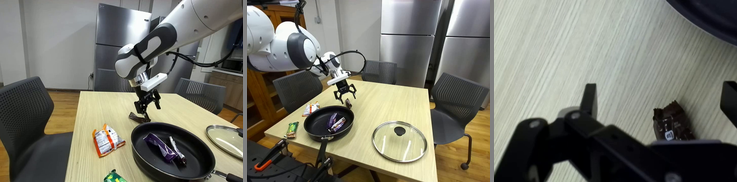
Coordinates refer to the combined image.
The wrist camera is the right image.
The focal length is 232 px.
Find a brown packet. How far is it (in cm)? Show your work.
Position in the image: (673, 122)
Edges: (654, 130), (688, 118)
Apparent span = sqrt((688 - 654)^2 + (130 - 118)^2) = 36 px
Real span: about 3.4 cm
Depth = focal length * real span / apparent span = 232 * 3.4 / 36 = 21.9 cm
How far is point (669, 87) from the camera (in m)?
0.23
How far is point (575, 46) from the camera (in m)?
0.27
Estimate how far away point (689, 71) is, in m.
0.22
